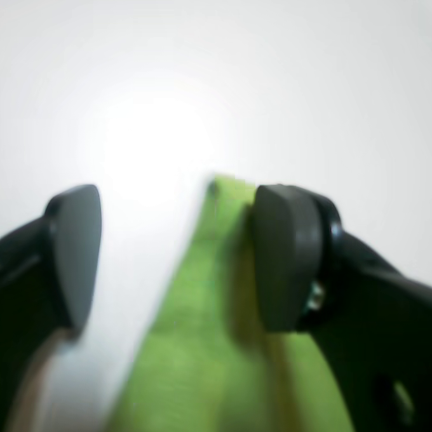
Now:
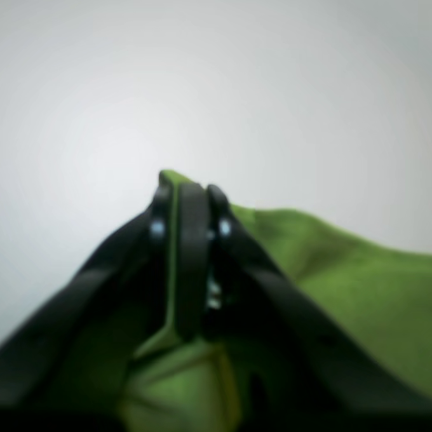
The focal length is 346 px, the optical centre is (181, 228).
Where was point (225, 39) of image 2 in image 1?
[333, 82]
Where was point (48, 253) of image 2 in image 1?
[145, 273]
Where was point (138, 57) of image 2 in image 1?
[249, 88]
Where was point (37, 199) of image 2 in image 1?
[140, 218]
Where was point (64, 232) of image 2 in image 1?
[162, 255]
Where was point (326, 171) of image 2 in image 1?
[412, 232]
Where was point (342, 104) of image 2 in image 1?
out of view
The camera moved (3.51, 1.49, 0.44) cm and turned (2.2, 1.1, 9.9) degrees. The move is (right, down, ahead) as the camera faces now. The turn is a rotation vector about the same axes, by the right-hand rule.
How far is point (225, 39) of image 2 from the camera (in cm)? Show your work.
Same point in image 1: (333, 82)
Lens distortion: small
Corrected for the turn = (333, 82) rotated by (-2.2, -1.1, -9.9) degrees = (297, 76)
Disparity in x = 297 - 225 = 72 px
Pixels from centre = 297 - 181 = 116 px
Depth = (focal length * move right - pixels from centre * move ahead) / disparity = (346 * 3.51 - 116 * 0.44) / 72 = (1214.46 - 51.04) / 72 = 1163.42 / 72 = 16.2 cm
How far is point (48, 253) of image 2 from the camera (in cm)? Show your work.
Same point in image 1: (145, 273)
Lens distortion: small
Corrected for the turn = (145, 273) rotated by (-2.2, -1.1, -9.9) degrees = (148, 293)
Disparity in x = 148 - 48 = 100 px
Pixels from centre = 148 - 181 = -33 px
Depth = (focal length * move right - pixels from centre * move ahead) / disparity = (346 * 3.51 - (-33) * 0.44) / 100 = (1214.46 - (-14.52)) / 100 = 1228.98 / 100 = 12.3 cm
